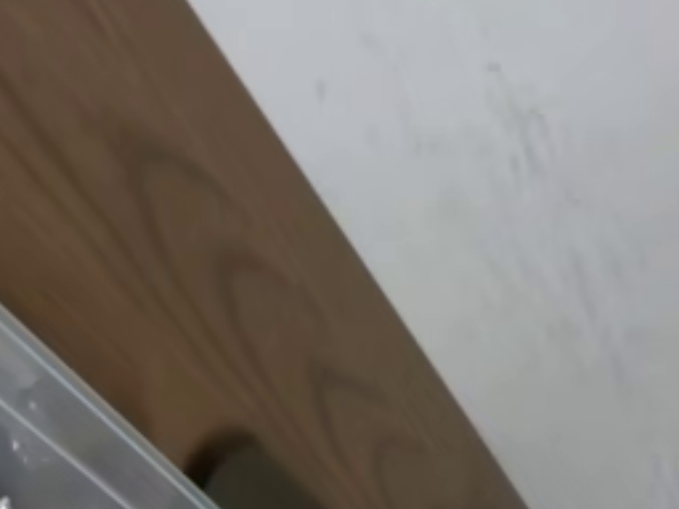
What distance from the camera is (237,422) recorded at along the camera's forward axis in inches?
18.30

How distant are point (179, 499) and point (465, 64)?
280mm

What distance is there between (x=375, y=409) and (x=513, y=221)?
16.3 cm

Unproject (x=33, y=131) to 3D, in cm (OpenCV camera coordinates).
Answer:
(-13.0, -5.2, 36.8)

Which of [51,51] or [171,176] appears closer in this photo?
[51,51]

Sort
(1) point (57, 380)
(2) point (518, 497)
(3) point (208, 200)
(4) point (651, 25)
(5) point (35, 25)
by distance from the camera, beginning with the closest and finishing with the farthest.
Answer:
(1) point (57, 380)
(5) point (35, 25)
(4) point (651, 25)
(3) point (208, 200)
(2) point (518, 497)

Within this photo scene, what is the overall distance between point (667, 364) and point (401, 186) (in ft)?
0.798

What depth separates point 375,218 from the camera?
1.877 feet

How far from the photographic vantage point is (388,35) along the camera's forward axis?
45.8 cm

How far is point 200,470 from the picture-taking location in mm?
434

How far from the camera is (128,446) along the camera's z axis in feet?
0.861

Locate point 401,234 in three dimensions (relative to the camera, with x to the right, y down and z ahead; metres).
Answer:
(0.041, -0.012, 0.577)

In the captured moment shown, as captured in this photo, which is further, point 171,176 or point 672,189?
point 672,189

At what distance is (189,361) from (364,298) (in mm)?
196

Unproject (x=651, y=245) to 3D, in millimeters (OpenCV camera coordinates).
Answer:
(188, -5, 530)

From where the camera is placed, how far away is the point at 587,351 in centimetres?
63.0

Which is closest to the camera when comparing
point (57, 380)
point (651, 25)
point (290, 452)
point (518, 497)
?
point (57, 380)

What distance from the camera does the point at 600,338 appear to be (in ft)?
2.005

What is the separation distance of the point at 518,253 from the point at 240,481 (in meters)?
0.235

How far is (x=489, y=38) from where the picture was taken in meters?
0.446

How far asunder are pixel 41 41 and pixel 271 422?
23.9 cm

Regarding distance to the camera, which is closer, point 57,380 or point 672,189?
point 57,380

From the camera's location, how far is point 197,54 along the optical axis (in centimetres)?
47.4
